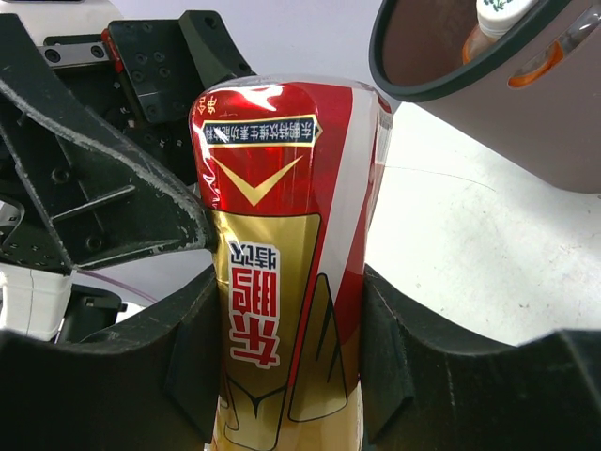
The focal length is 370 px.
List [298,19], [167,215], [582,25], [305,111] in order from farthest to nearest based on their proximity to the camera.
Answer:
[298,19], [582,25], [167,215], [305,111]

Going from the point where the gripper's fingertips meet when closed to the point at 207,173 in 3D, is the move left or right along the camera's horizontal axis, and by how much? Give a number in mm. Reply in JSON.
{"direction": "left", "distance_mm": 25}

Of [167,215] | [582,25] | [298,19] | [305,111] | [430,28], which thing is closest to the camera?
[305,111]

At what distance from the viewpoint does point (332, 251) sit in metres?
0.109

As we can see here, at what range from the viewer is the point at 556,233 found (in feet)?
1.267

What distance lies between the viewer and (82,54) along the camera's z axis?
170 millimetres

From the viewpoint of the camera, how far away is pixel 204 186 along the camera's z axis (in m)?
0.115

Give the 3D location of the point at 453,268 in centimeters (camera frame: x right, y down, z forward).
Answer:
(20.0, 5.7, 47.7)

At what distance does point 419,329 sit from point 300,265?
37 millimetres

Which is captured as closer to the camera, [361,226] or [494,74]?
[361,226]

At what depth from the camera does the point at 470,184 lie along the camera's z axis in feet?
1.634

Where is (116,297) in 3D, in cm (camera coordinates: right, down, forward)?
(-23.9, 9.6, 48.3)

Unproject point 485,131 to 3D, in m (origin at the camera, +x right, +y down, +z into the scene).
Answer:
(0.149, -0.074, 0.291)

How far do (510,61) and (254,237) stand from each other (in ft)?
0.670

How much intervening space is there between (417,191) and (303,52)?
1.005 feet

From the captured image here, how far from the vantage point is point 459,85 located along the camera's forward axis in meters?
0.236

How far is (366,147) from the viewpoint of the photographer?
0.106 metres

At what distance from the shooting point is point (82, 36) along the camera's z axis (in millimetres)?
176

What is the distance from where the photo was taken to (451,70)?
378 millimetres

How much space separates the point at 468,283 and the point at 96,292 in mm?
471

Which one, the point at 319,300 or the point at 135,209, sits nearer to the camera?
the point at 319,300

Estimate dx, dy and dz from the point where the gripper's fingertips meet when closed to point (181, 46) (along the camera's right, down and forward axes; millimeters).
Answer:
(-60, -115, 50)

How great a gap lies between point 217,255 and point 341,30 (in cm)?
62.5

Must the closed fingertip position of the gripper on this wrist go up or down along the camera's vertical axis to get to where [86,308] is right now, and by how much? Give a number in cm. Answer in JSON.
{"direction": "down", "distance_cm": 8.9}

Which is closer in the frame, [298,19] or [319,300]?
[319,300]

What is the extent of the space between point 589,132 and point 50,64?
35.0 centimetres

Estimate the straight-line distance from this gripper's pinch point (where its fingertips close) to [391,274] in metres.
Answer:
0.445
